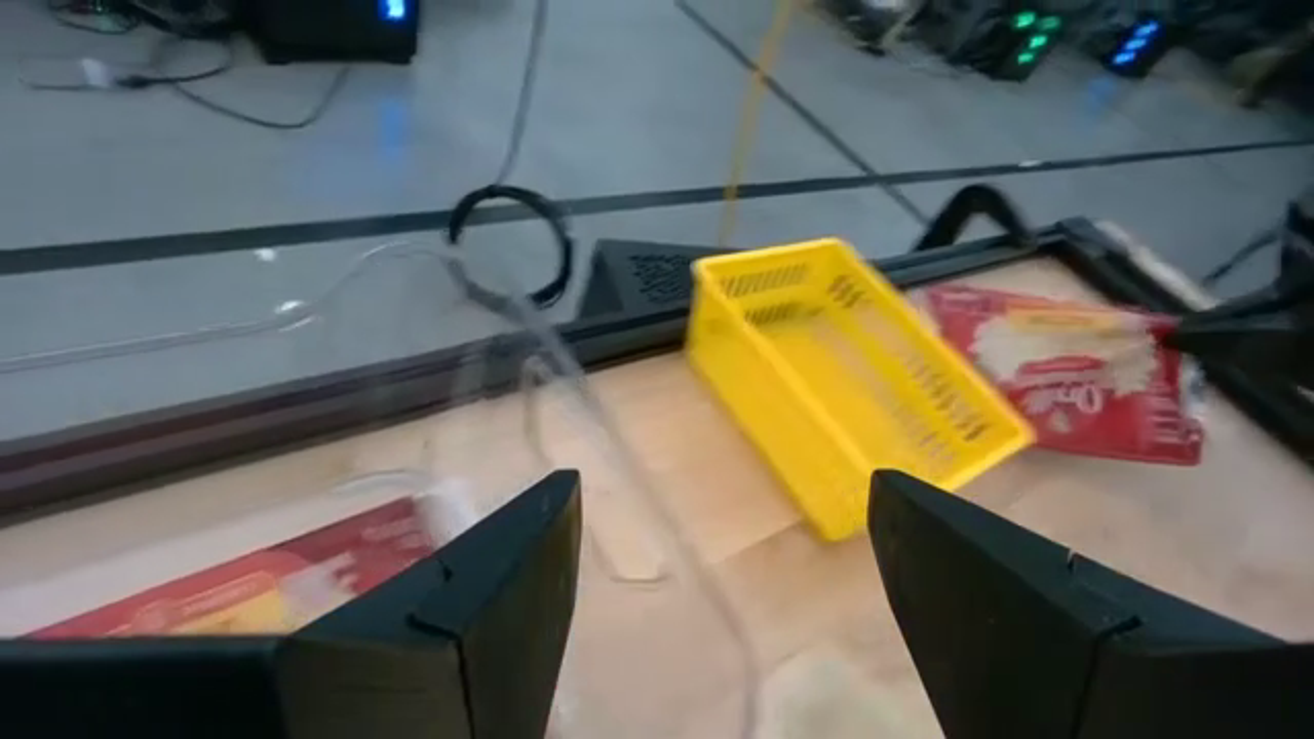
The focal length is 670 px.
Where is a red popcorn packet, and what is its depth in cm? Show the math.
Pixel: (1074, 358)
Opposite edges: (1053, 448), (1073, 302)
Apparent span = sqrt((1073 - 1053)^2 + (448 - 302)^2) = 147 px
True span ≈ 9.2 cm
Depth = focal length * true span / apparent span = 670 * 9.2 / 147 = 41.9 cm
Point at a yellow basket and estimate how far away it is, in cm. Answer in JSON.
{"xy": [855, 397], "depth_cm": 37.8}
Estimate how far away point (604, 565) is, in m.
0.27
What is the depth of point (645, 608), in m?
0.26
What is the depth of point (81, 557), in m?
0.21
